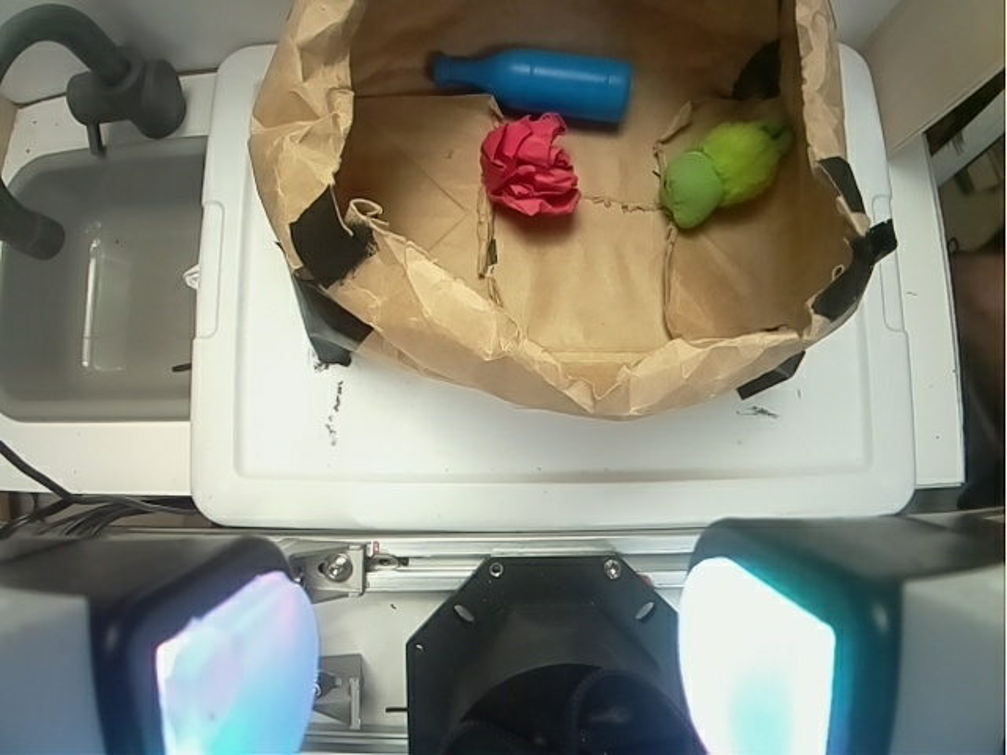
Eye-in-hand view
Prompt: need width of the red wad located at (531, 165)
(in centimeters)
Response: 4.9 cm

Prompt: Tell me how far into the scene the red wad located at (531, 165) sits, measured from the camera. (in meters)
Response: 0.263 m

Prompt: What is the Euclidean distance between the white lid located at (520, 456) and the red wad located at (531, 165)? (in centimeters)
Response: 15.2 cm

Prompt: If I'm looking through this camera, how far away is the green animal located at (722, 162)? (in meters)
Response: 0.267 m

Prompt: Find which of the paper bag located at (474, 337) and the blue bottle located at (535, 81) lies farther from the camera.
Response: the blue bottle

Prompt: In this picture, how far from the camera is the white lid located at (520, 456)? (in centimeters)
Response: 28.3 cm

